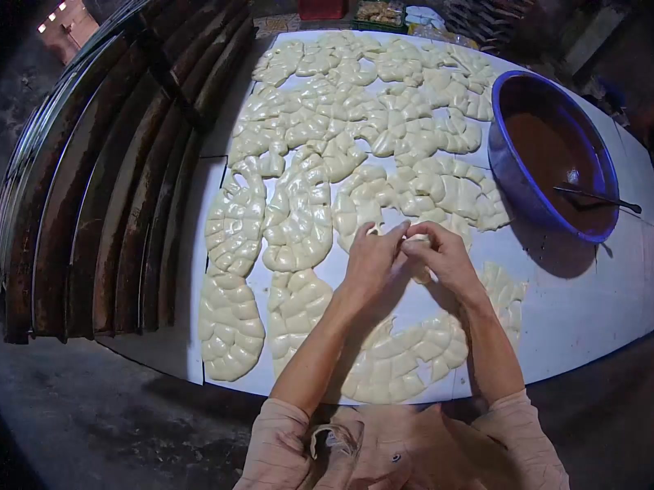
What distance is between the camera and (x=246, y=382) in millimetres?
412

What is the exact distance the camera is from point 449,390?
379mm

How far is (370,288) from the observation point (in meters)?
0.331

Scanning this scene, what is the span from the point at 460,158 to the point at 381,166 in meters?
0.183

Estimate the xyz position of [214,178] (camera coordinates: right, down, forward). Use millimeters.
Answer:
(-250, -146, 502)

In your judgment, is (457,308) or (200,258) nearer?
(457,308)

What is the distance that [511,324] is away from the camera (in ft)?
1.277

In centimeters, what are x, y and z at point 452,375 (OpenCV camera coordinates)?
(23.4, 25.1, 38.9)

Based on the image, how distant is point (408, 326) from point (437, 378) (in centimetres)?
12.7

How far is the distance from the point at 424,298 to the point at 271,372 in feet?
1.018

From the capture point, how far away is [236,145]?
51.0 cm

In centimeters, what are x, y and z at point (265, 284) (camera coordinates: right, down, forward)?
(-11.3, 7.1, 44.5)

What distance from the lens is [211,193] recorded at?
1.608ft

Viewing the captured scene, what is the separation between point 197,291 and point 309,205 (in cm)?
27.9

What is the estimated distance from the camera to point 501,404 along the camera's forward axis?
0.817 feet

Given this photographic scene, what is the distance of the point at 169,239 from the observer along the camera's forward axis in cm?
43.6

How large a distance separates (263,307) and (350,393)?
0.220m

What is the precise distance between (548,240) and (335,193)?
20.18 inches

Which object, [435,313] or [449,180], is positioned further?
[449,180]

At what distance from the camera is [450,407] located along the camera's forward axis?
1.224 ft
